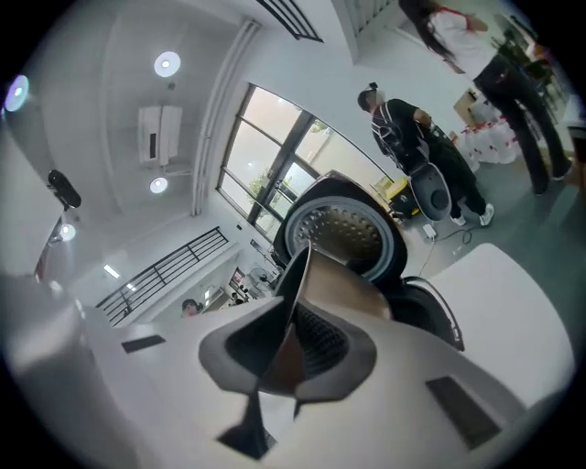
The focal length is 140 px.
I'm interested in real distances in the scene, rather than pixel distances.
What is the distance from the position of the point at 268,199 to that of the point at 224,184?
1.93 meters

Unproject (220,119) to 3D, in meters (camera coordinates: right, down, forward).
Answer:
(-1.864, -2.837, 2.689)

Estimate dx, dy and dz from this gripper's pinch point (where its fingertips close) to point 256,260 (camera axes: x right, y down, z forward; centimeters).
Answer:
(-128.7, 98.2, 460.0)

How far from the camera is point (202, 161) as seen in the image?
10.997 feet

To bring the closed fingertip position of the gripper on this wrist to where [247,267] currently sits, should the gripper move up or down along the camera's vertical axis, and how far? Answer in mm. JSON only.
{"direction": "down", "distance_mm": 1420}

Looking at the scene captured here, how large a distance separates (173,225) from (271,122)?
4.62 meters

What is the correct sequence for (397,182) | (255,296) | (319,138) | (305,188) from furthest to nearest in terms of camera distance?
(255,296), (305,188), (319,138), (397,182)

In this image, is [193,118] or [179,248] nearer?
[193,118]

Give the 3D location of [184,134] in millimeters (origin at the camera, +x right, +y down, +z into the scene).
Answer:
(-3156, -2808, 2866)

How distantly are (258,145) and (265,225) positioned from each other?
2.28 meters

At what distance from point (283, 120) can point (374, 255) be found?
3.34m

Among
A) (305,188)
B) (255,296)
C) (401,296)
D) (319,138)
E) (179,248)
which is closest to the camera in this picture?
(401,296)

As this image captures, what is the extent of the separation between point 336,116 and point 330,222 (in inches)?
103.70

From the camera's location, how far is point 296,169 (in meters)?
2.97

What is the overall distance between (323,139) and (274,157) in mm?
1226

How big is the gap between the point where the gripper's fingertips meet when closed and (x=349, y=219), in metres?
0.19

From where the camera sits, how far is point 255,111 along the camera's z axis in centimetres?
263.8

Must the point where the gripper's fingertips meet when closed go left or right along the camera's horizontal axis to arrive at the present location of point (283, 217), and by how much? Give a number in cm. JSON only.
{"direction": "left", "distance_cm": 27.3}

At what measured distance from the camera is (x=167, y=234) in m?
3.72

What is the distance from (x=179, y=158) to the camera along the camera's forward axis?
332.9 centimetres

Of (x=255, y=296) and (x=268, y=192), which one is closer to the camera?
(x=268, y=192)

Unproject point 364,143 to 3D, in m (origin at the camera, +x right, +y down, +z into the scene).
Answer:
(1.192, -1.472, 1.933)

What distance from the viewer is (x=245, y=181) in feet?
12.47

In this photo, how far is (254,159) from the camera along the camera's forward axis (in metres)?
3.33

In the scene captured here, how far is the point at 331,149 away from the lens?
2.42m

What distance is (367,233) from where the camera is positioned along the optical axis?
0.788 feet

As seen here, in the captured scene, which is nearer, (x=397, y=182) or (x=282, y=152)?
(x=397, y=182)
